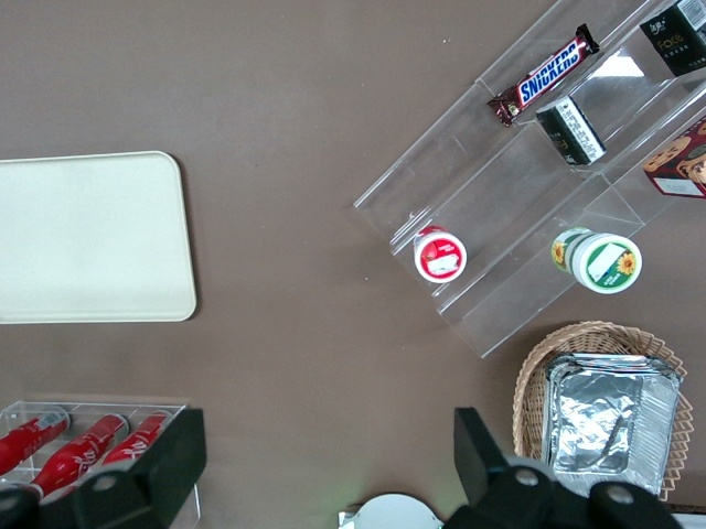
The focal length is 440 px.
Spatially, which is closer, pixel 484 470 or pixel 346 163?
pixel 484 470

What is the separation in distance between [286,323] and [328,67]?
1.165 feet

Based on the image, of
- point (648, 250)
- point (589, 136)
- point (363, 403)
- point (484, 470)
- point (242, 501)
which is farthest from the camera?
point (242, 501)

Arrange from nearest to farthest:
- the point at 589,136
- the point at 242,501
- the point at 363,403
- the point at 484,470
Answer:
the point at 484,470 → the point at 589,136 → the point at 363,403 → the point at 242,501

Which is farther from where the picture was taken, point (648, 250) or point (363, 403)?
point (363, 403)

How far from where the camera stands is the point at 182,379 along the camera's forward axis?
67.9 centimetres

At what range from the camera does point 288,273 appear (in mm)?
624

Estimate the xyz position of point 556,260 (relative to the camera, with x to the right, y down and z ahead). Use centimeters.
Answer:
(20.1, -0.1, 45.0)

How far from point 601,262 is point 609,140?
0.813 feet

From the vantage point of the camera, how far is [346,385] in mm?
656

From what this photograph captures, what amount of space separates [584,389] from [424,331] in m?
0.213

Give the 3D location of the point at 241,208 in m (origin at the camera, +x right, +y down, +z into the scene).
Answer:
(-0.165, -0.073, 0.610)

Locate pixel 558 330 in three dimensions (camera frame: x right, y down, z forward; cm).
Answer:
(27.1, 9.4, 59.9)

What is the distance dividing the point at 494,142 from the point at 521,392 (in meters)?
0.328

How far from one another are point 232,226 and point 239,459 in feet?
1.230

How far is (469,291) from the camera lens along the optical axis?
1.998ft

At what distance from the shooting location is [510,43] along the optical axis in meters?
0.538

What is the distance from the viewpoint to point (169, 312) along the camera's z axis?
2.141 feet

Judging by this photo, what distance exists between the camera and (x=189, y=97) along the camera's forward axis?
0.584m

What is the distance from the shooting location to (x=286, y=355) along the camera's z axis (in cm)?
65.4

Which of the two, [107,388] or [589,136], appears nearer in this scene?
[589,136]

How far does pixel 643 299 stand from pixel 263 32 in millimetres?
613

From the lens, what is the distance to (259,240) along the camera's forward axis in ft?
2.026
